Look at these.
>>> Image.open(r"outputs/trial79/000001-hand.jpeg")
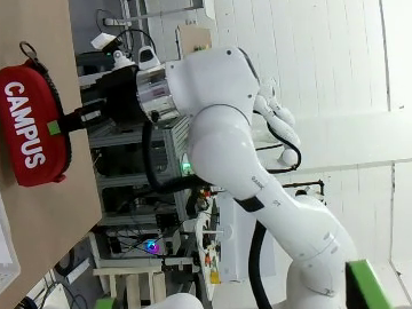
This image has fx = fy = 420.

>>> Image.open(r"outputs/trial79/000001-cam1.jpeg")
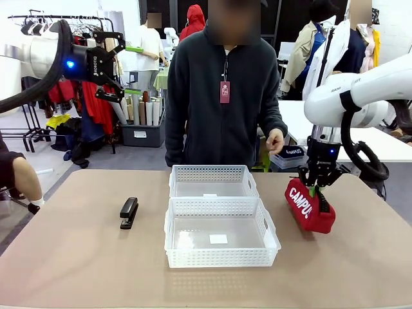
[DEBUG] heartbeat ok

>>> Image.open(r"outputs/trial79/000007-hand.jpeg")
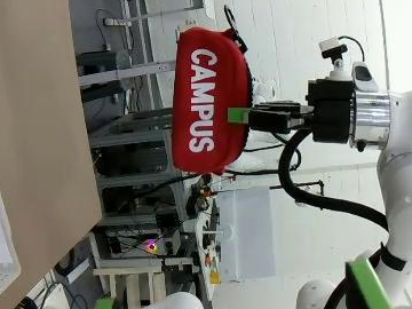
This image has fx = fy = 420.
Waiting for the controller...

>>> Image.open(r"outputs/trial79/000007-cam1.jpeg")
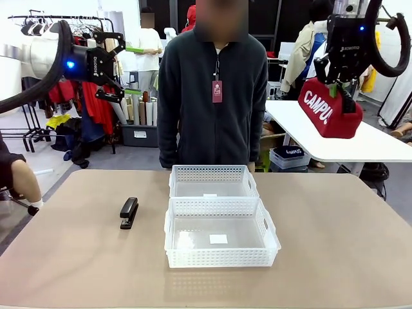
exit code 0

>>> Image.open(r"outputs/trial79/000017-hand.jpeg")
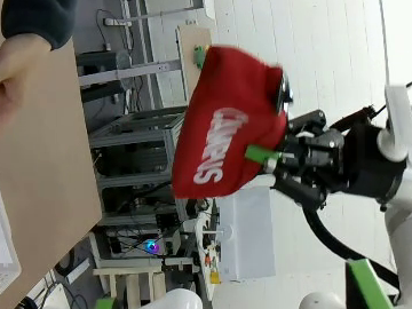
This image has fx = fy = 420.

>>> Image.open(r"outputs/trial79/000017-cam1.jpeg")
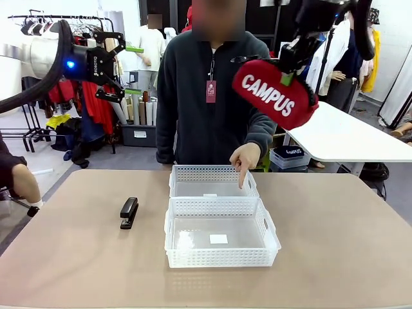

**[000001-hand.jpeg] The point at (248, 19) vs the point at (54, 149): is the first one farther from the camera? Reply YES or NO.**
YES

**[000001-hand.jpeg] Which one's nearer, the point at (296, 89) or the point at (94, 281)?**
the point at (94, 281)

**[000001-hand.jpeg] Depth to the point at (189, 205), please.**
2.76 metres

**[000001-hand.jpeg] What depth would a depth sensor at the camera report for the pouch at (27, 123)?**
0.66 metres

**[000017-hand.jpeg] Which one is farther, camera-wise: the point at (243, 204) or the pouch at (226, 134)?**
the point at (243, 204)

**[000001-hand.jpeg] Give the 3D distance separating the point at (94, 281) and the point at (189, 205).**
0.88 metres

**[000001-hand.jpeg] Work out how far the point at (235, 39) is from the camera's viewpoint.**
4.15 metres

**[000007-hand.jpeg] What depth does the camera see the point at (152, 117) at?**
3.02 metres

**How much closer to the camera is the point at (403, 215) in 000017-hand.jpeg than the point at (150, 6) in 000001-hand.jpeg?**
3.81 metres

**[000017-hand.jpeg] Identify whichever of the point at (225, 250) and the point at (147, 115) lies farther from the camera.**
the point at (147, 115)

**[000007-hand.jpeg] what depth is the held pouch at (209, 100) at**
0.58 metres

